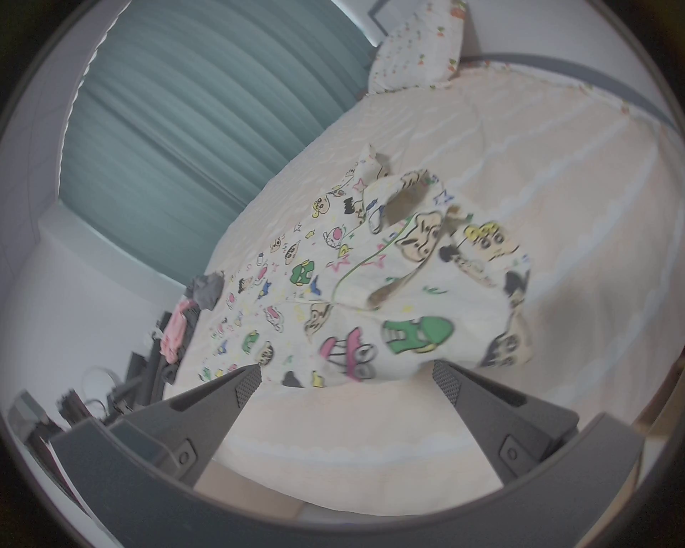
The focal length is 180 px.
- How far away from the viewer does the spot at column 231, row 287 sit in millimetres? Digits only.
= 477
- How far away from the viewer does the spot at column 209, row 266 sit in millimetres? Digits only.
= 1147
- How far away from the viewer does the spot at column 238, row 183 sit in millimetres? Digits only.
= 1388
